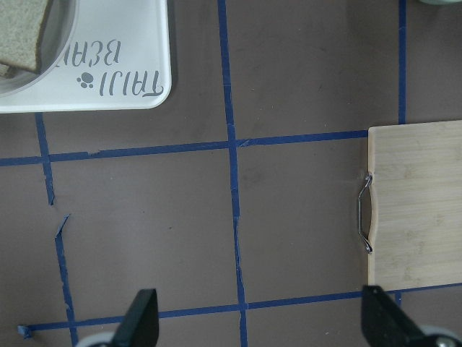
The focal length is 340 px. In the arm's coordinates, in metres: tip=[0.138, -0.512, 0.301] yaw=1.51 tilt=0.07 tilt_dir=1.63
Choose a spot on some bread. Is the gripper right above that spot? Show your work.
Bread: pixel (23, 17)
Going straight down, the gripper lands at: (226, 193)
Error right in the picture ~ -0.220 m
Error up in the picture ~ 0.212 m
Picture right, in the arm's axes = (cos(yaw), sin(yaw)) = (cos(1.51), sin(1.51)) = (0.061, 0.998)
Picture up, in the arm's axes = (-sin(yaw), cos(yaw)) = (-0.998, 0.061)
Move = error right * picture right + error up * picture up = -0.220 * (0.061, 0.998) + 0.212 * (-0.998, 0.061) = (-0.225, -0.207) m
Target = tip + move = (0.138, -0.512) + (-0.225, -0.207) = (-0.087, -0.719) m
Distance to move = sqrt((-0.225)**2 + (-0.207)**2) = 0.306 m
Lined up (within 0.02 m)? 0.306 >= 0.02, so no
